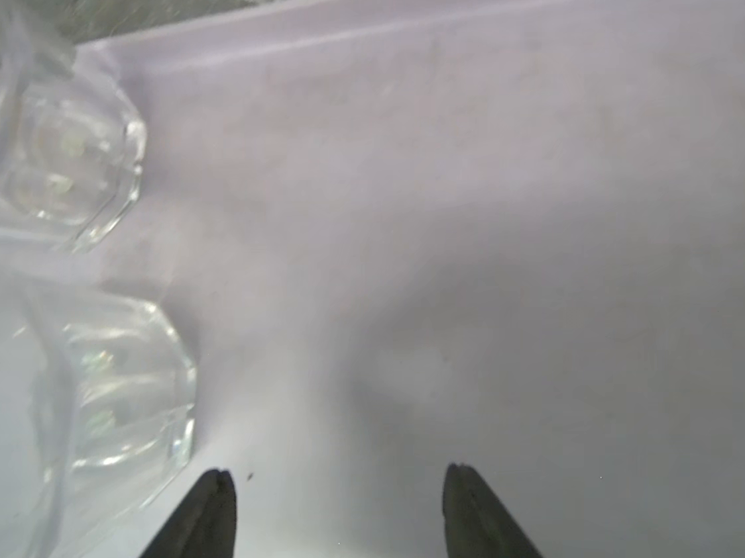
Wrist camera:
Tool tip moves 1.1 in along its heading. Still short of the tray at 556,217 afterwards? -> yes
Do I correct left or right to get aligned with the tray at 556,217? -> From what I can see, right.
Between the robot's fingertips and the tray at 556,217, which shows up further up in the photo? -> In the photo, the tray at 556,217 appears further up.
